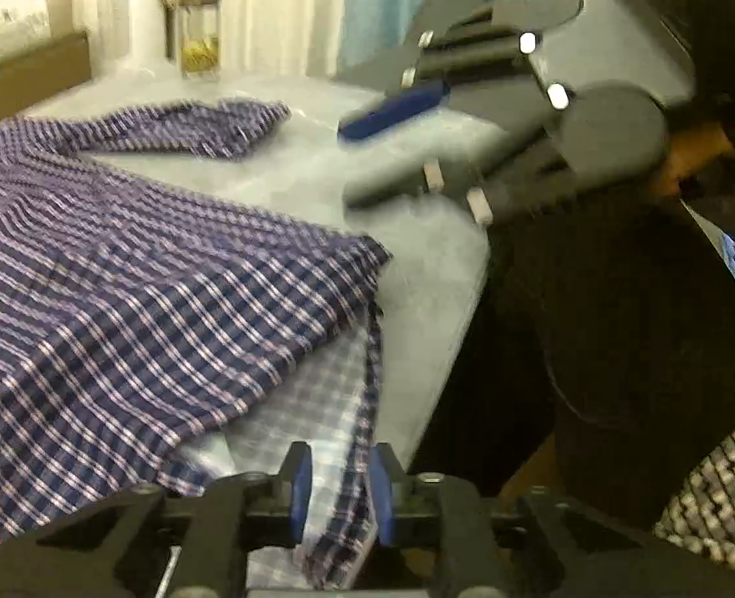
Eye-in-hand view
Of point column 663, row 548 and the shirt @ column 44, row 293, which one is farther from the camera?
shirt @ column 44, row 293
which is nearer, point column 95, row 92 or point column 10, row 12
point column 95, row 92
